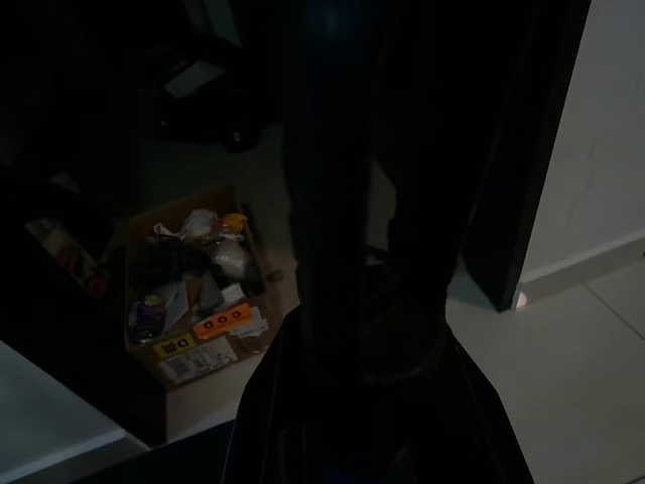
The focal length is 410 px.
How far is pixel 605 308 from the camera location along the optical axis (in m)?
0.864

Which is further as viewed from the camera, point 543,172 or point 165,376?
point 165,376

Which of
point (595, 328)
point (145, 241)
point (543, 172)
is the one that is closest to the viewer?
point (543, 172)

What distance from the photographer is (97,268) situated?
3.586 ft

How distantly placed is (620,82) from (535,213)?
22.9 centimetres

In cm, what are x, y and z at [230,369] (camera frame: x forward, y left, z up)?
(91.3, 20.9, -29.7)

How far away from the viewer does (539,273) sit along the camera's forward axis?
847 millimetres

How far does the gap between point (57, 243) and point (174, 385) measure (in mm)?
452

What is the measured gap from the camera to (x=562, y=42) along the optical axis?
1.683 ft

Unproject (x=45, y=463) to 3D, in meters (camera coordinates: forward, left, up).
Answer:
(0.765, 0.520, -0.424)

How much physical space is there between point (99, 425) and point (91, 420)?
0.019 m

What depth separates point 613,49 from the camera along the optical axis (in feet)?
1.789

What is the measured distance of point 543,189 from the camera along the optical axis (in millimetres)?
694

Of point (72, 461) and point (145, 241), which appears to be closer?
point (72, 461)

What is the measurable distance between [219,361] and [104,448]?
259mm

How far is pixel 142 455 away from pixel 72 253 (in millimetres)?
519

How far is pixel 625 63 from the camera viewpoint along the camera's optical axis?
22.31 inches

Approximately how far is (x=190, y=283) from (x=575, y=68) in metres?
0.786

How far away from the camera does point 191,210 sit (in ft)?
3.651

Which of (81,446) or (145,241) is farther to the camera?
(145,241)

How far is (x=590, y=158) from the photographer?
67.7 centimetres

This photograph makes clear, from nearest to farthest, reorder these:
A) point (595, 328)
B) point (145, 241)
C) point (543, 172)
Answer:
point (543, 172)
point (595, 328)
point (145, 241)

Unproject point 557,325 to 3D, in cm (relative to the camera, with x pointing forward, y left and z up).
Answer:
(85.8, -49.2, -18.6)
